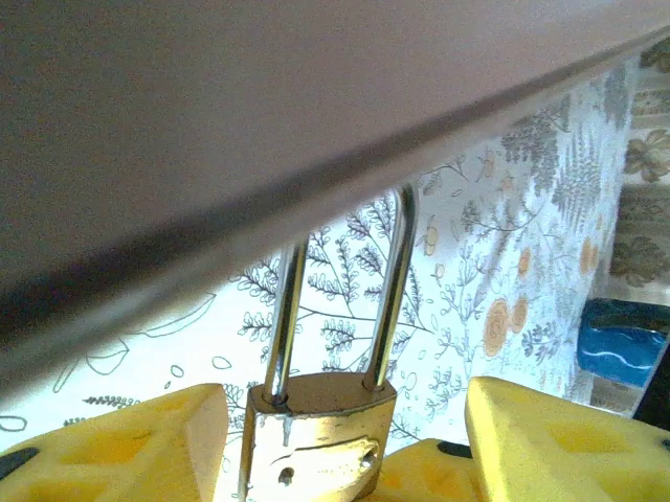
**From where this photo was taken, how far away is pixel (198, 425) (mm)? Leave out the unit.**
79

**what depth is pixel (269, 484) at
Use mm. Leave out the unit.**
82

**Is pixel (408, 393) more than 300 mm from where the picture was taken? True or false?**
false

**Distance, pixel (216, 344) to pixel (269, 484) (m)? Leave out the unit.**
0.044

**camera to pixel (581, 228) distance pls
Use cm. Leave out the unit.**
39.0

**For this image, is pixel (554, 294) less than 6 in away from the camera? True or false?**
false

